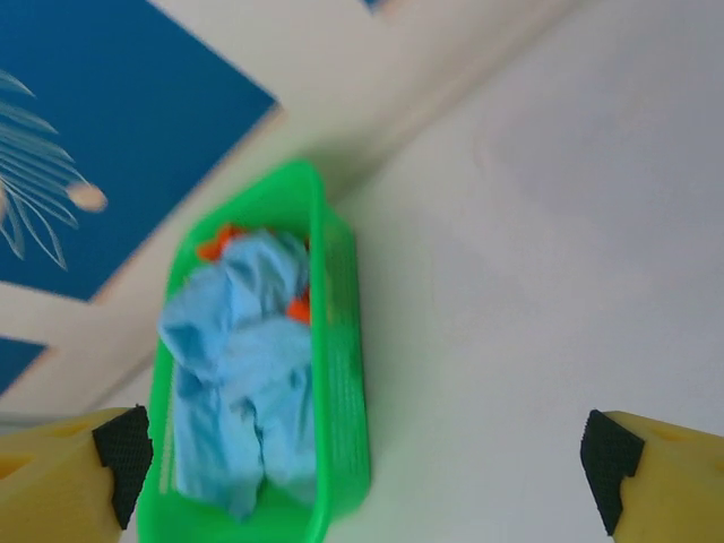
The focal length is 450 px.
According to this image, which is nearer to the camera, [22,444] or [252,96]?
[22,444]

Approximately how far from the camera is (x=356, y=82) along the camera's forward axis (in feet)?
1.49

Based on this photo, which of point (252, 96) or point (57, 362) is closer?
point (252, 96)

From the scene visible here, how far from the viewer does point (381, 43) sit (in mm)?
429

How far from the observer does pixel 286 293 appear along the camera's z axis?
45.9 centimetres

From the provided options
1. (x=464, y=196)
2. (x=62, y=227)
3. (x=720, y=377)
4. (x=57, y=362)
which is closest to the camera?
(x=720, y=377)

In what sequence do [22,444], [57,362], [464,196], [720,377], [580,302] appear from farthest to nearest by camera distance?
[57,362]
[464,196]
[580,302]
[720,377]
[22,444]

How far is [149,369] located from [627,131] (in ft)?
2.36

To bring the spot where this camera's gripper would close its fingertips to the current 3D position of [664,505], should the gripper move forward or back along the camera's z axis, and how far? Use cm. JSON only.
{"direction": "back", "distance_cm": 2.4}

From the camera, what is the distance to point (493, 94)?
446 millimetres

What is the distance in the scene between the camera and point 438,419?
37.5 cm

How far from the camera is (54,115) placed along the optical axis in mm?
408

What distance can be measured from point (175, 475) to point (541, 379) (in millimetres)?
380

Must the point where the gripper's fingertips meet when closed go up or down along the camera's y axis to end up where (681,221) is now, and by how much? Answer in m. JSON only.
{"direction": "up", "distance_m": 0.069}

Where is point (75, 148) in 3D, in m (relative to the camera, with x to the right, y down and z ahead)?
(-0.283, -0.122, 0.438)

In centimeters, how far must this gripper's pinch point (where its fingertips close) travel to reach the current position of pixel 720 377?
27.9

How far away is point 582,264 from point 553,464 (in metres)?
0.15

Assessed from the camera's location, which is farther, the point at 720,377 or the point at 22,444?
the point at 720,377

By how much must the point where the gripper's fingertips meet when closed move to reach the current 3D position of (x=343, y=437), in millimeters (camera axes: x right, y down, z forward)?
(-15, 102, 269)

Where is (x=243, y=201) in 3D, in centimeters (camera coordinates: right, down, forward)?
(-13.4, -8.1, 51.4)

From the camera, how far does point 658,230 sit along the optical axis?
312mm

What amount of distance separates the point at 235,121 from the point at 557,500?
17.22 inches

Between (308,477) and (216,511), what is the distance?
12.2 centimetres

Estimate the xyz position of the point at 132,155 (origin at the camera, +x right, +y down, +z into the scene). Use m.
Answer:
(-0.236, -0.121, 0.459)

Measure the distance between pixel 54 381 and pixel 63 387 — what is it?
2.7 centimetres

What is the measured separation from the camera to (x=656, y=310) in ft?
0.98

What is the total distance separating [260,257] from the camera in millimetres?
475
